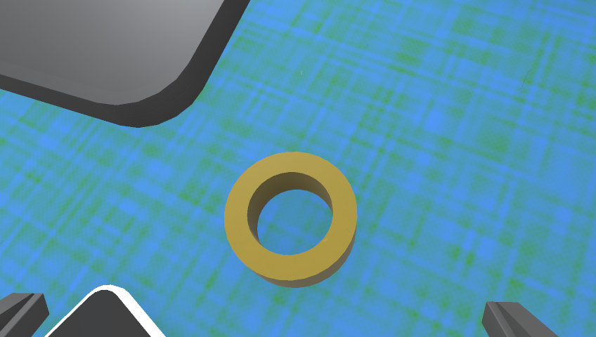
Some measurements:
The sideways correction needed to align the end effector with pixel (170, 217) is 4.8cm left.
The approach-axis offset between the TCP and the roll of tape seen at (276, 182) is 7.0cm.
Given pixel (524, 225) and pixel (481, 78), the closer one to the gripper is pixel (524, 225).
